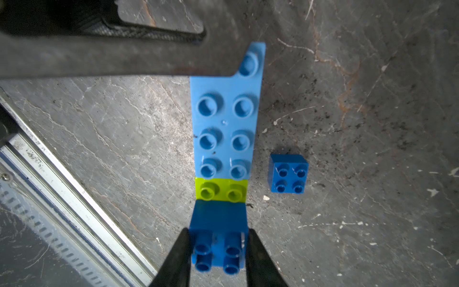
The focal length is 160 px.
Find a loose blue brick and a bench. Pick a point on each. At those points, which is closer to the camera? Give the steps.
Loose blue brick: at (289, 174), depth ≈ 15.3 cm
Bench: at (99, 124), depth ≈ 17.5 cm
Compare the depths: 15.3 < 17.5
Closer: loose blue brick
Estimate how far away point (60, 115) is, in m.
0.176
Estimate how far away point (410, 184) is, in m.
0.166
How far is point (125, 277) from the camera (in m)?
0.262
